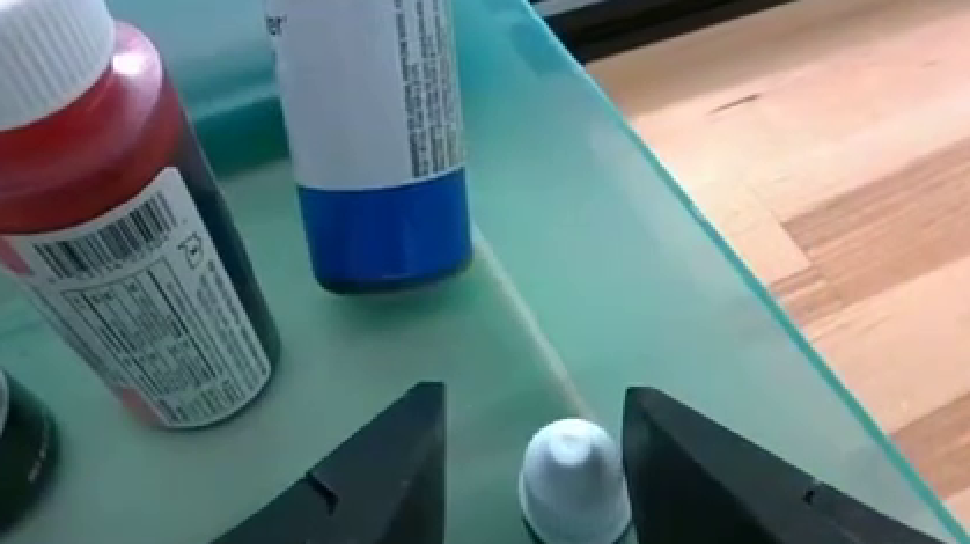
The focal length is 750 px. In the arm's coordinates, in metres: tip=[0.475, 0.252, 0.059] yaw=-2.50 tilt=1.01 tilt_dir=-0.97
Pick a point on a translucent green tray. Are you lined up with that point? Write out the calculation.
Translucent green tray: at (575, 283)
Where the gripper would land if lowered straight down: (536, 479)
Error right in the picture ≈ 0.014 m
Error up in the picture ≈ 0.056 m
Picture right, in the arm's axes = (cos(yaw), sin(yaw)) = (cos(-2.50), sin(-2.50)) = (-0.801, -0.598)
Picture up, in the arm's axes = (-sin(yaw), cos(yaw)) = (0.598, -0.801)
Move = error right · picture right + error up · picture up = 0.014 · (-0.801, -0.598) + 0.056 · (0.598, -0.801) = (0.022, -0.053) m
Target = tip + move = (0.475, 0.252) + (0.022, -0.053) = (0.497, 0.199) m
Length of the move = √(0.022² + (-0.053)²) = 0.057 m
Lined up (within 0.02 m)? 0.057 ≥ 0.02, so no
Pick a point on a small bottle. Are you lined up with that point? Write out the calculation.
Small bottle: at (45, 140)
Where the gripper would land if lowered straight down: (536, 479)
Error right in the picture ≈ -0.064 m
Error up in the picture ≈ 0.018 m
Picture right, in the arm's axes = (cos(yaw), sin(yaw)) = (cos(-2.50), sin(-2.50)) = (-0.801, -0.598)
Picture up, in the arm's axes = (-sin(yaw), cos(yaw)) = (0.598, -0.801)
Move = error right · picture right + error up · picture up = -0.064 · (-0.801, -0.598) + 0.018 · (0.598, -0.801) = (0.062, 0.024) m
Target = tip + move = (0.475, 0.252) + (0.062, 0.024) = (0.537, 0.276) m
Length of the move = √(0.062² + 0.024²) = 0.066 m
Lined up (within 0.02 m)? 0.066 ≥ 0.02, so no
